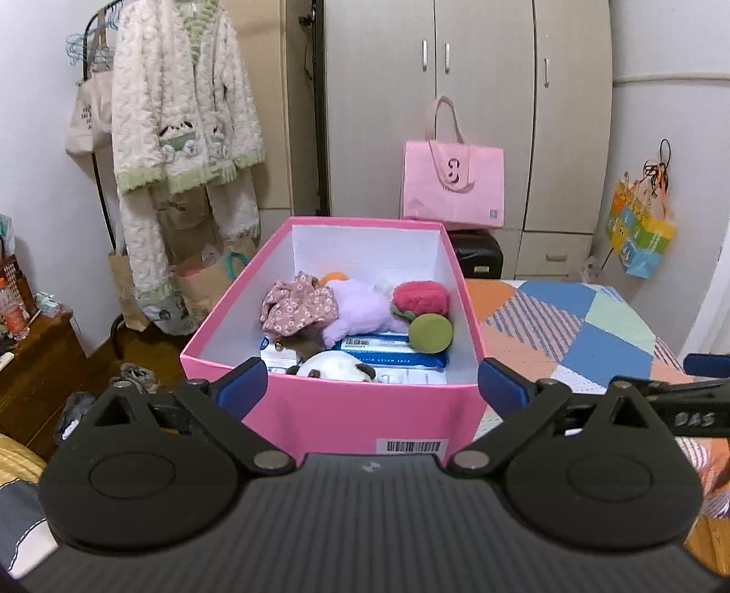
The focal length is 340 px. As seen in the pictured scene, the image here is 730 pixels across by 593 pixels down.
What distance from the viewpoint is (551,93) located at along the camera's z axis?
3.046 feet

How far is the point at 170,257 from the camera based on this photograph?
1.281m

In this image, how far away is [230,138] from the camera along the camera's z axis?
986mm

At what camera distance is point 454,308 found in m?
0.326

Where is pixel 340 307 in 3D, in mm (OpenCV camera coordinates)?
(-30, 28, 359)

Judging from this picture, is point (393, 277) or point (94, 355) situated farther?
point (94, 355)

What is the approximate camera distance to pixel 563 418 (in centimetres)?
7.7

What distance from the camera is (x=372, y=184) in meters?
1.117

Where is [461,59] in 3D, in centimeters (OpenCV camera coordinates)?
(30.0, -72.0, 90.2)

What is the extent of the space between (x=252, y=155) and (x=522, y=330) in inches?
38.71

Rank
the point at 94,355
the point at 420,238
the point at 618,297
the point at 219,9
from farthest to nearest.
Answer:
the point at 94,355 > the point at 219,9 > the point at 618,297 > the point at 420,238

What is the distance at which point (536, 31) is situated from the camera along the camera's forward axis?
0.822 meters

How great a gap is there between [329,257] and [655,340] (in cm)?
51.1

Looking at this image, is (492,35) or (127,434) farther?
(492,35)

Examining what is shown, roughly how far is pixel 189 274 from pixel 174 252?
0.323 meters

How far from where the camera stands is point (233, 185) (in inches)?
44.98

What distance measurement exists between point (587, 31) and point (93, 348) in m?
2.368
